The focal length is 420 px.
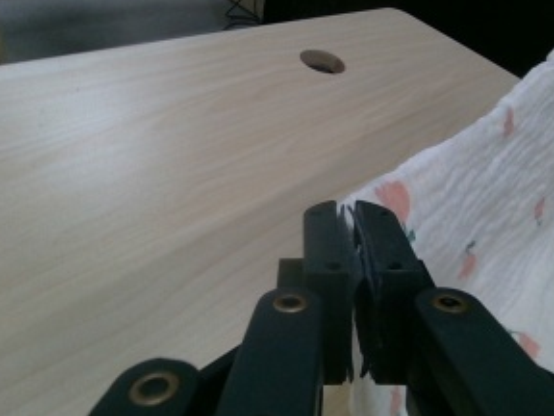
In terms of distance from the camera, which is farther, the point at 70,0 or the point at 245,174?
the point at 70,0

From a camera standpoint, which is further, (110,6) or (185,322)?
(110,6)

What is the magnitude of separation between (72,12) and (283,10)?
85.3cm

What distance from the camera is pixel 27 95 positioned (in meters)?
0.303

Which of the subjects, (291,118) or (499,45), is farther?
(499,45)

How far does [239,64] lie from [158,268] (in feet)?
0.775

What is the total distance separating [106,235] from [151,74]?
173 millimetres

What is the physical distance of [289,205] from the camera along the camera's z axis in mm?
277

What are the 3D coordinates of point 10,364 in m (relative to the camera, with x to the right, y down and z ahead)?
(-0.111, 0.066, 0.181)

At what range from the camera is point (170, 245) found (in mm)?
238

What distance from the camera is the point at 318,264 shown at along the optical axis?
0.260ft

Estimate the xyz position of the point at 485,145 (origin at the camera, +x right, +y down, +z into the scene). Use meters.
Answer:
(0.099, -0.030, 0.190)

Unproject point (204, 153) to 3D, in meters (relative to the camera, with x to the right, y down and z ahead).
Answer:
(-0.050, -0.039, 0.297)

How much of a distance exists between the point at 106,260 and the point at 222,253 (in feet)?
0.198

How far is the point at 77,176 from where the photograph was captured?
26.0 centimetres

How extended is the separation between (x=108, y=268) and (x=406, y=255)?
182 millimetres

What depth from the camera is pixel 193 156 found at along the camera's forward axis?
29.2 centimetres

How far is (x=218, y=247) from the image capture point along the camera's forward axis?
0.795 feet

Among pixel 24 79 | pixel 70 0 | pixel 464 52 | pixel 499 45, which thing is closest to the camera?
pixel 24 79

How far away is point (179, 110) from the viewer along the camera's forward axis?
12.76 inches

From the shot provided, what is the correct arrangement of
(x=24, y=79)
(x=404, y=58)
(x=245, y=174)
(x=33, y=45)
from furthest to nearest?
(x=33, y=45)
(x=404, y=58)
(x=24, y=79)
(x=245, y=174)

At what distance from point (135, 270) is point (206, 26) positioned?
178.2 cm

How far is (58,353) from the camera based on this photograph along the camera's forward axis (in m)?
0.188
